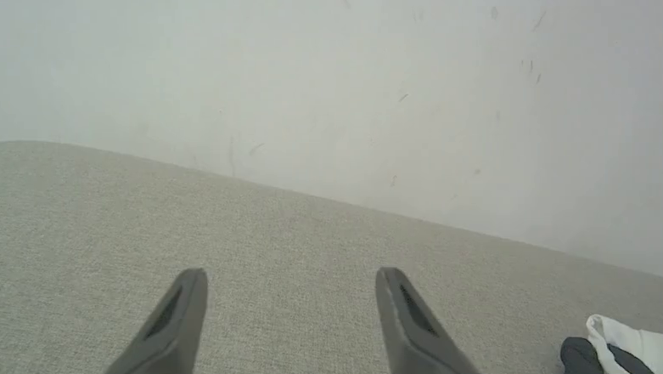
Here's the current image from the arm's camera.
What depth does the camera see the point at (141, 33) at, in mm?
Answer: approximately 592 millimetres
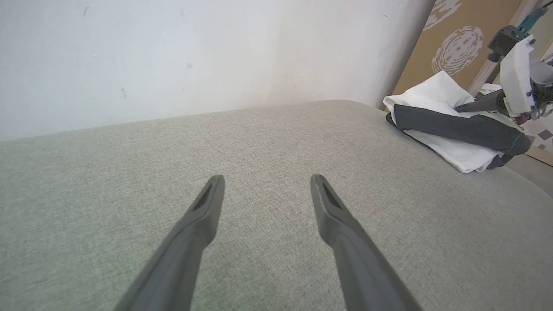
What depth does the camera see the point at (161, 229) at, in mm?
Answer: approximately 138 millimetres
